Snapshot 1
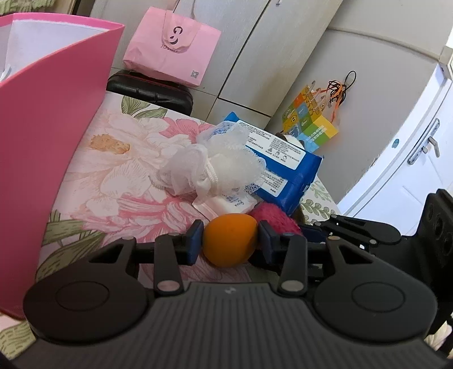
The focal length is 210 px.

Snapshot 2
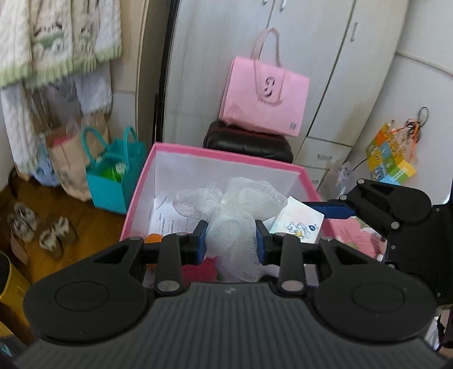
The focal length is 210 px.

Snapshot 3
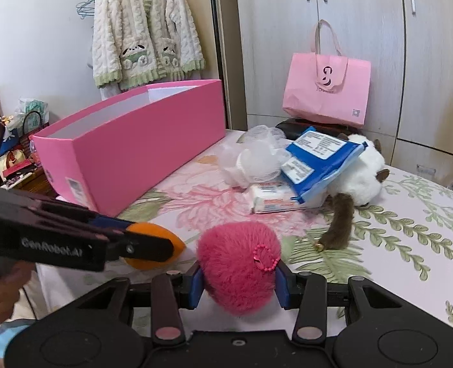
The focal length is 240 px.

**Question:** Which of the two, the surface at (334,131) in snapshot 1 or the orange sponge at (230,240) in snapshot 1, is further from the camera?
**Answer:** The surface at (334,131) in snapshot 1 is further away.

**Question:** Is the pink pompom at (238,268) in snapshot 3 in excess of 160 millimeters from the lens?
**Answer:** no

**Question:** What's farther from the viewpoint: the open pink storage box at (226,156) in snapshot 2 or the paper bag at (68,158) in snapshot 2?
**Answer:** I think the paper bag.

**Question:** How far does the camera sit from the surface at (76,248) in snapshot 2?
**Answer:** I'd say 782 millimeters.

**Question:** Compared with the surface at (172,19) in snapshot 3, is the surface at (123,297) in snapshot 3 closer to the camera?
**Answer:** yes

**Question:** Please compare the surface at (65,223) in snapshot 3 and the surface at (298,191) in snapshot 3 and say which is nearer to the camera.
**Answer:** The surface at (65,223) in snapshot 3, it seems.

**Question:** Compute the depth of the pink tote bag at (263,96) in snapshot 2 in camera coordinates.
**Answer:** Looks like 751 millimeters.

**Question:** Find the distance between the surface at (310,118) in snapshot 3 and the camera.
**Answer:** Estimated at 848 millimeters.

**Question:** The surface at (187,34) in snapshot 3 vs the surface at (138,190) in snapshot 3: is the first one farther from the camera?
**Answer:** yes

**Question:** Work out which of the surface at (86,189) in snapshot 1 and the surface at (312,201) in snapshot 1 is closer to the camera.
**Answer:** The surface at (86,189) in snapshot 1 is closest.

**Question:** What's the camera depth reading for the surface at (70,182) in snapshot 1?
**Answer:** About 140 millimeters from the camera.

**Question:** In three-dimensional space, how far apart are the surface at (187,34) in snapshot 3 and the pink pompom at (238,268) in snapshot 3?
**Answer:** Best guess: 1214 millimeters.

